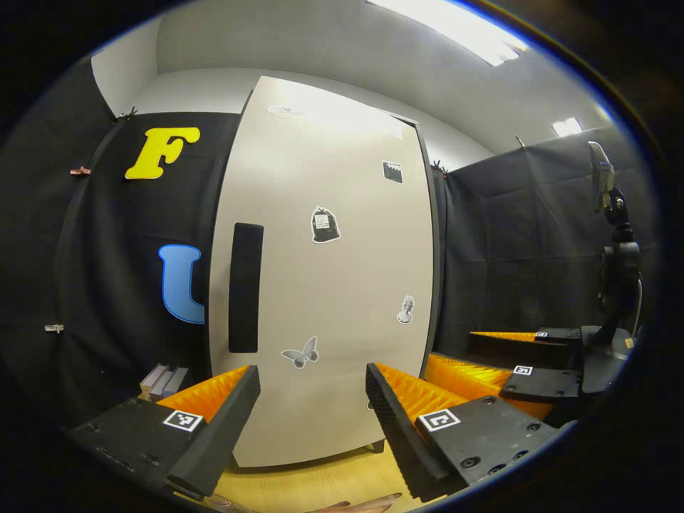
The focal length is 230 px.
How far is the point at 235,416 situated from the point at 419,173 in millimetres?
495

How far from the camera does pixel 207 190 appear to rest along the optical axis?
708 millimetres

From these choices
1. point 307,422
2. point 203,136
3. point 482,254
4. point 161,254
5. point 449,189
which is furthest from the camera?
point 449,189

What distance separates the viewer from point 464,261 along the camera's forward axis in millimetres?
1293

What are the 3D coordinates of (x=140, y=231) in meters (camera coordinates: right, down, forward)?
(-0.703, -0.108, 0.569)

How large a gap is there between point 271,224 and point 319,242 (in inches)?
3.00

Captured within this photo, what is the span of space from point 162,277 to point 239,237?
563 mm

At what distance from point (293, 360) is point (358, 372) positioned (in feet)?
0.375

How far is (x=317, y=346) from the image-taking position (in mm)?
315

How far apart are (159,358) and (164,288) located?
0.977 ft

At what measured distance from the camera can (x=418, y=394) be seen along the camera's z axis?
97 mm

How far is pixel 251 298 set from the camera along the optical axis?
11.34 inches

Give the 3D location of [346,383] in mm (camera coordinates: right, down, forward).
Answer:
(15, 238, 324)

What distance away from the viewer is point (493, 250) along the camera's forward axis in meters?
1.156

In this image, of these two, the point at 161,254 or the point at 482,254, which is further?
the point at 482,254

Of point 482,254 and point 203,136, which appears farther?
point 482,254

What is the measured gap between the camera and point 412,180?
0.413 metres

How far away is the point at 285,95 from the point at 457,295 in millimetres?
1409

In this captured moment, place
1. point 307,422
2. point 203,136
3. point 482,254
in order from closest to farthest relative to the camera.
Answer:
1. point 307,422
2. point 203,136
3. point 482,254

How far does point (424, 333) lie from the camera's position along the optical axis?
38.7cm

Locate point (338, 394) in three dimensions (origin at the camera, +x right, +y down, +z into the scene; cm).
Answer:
(0.2, 26.0, 31.7)

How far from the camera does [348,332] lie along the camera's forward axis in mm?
335
